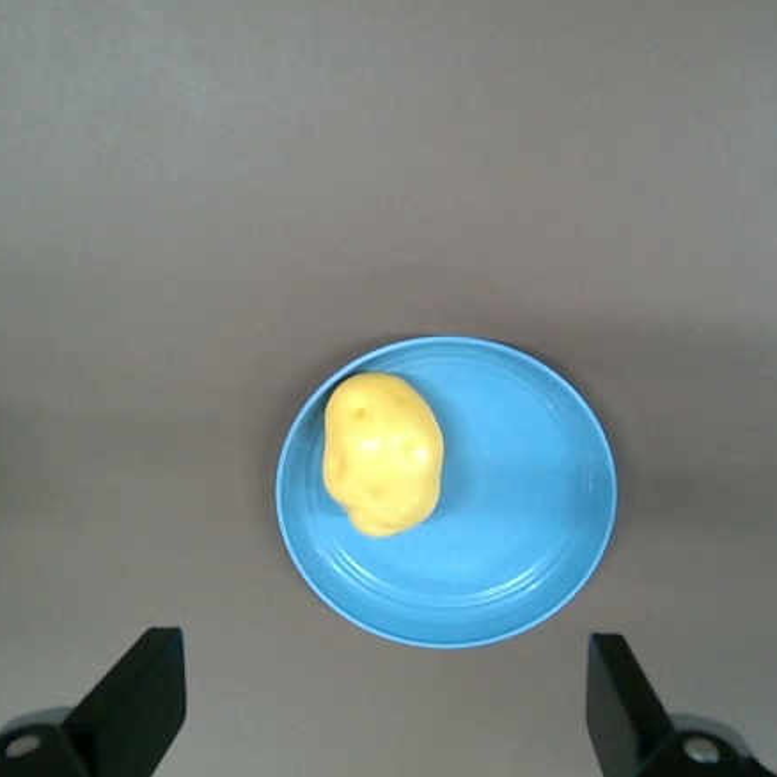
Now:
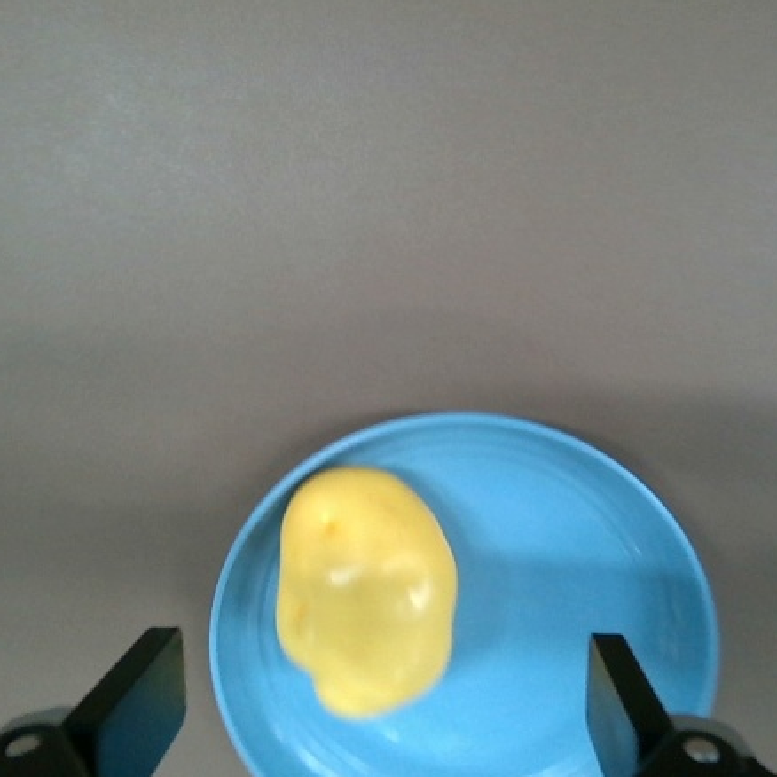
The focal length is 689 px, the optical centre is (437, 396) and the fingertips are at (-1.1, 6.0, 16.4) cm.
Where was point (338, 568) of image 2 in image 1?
[366, 439]
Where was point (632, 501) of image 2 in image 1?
[564, 399]
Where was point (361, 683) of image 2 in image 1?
[380, 514]
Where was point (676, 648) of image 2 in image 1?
[590, 504]
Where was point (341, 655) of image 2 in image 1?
[367, 495]
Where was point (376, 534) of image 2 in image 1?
[391, 417]
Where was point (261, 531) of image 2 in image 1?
[309, 419]
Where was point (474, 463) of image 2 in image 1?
[455, 371]
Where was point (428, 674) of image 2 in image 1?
[423, 509]
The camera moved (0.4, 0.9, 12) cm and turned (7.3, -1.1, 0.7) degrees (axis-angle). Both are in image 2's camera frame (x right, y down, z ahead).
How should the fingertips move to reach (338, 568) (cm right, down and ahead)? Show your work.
In image 1: (366, 439)
Lens distortion: small
Without the rotation = (366, 439) rotated by (-7.3, 1.1, -0.7) degrees = (379, 529)
Disparity in x = 379 - 338 = 41 px
Pixels from centre = 379 - 437 = -58 px
Depth = (focal length * move right - pixels from centre * move ahead) / disparity = (689 * 0.4 - (-58) * 12) / 41 = (275.6 - (-696)) / 41 = 971.6 / 41 = 23.7 cm
Right of the camera = (x - centre x) * depth / focal length = (338 - 437) * 23.7 / 689 = -3.4 cm
Down from the camera = (y - centre y) * depth / focal length = (568 - 396) * 23.7 / 689 = 5.9 cm
Offset = (right, down, depth) - fingertips = (-3.4, 5.9, 23.7) - (-1.1, 6.0, 16.4) = (-2.3, -0.1, 7.3) cm
Would the fingertips close on that exact spot? no
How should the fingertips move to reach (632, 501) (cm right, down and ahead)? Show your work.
In image 1: (564, 399)
Lens distortion: small
Without the rotation = (564, 399) rotated by (-7.3, 1.1, -0.7) degrees = (579, 486)
Disparity in x = 579 - 632 = -53 px
Pixels from centre = 579 - 437 = 142 px
Depth = (focal length * move right - pixels from centre * move ahead) / disparity = (689 * 0.4 - 142 * 12) / (-53) = (275.6 - 1704) / (-53) = -1428.4 / (-53) = 27.0 cm
Right of the camera = (x - centre x) * depth / focal length = (632 - 437) * 27.0 / 689 = 7.6 cm
Down from the camera = (y - centre y) * depth / focal length = (501 - 396) * 27.0 / 689 = 4.1 cm
Offset = (right, down, depth) - fingertips = (7.6, 4.1, 27.0) - (-1.1, 6.0, 16.4) = (8.7, -1.9, 10.6) cm
Would the fingertips close on that exact spot? no
